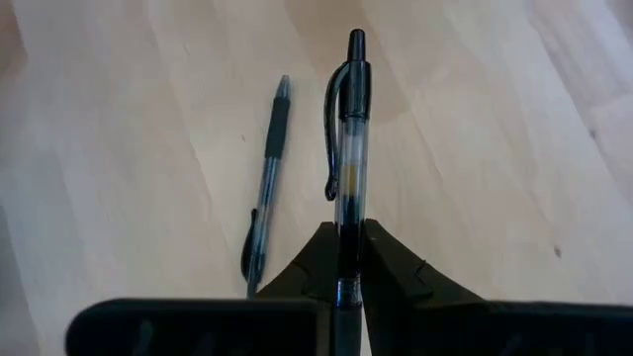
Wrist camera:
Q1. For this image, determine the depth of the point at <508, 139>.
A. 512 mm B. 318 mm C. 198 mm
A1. C

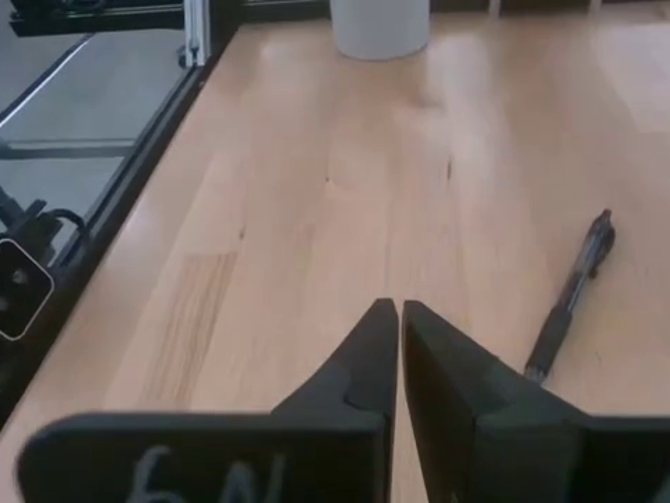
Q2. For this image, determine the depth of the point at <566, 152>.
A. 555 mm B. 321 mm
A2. B

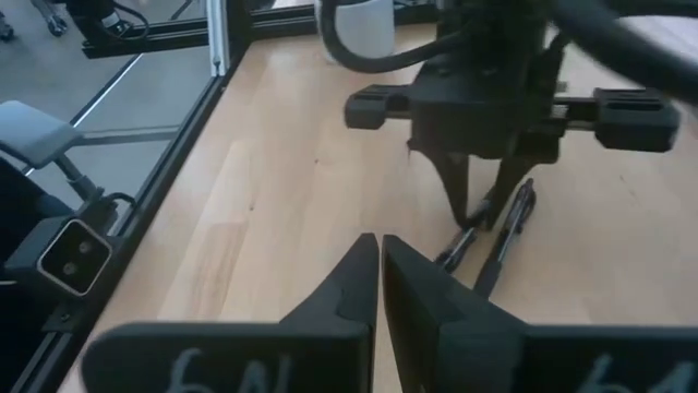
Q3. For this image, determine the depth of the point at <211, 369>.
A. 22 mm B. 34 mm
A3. B

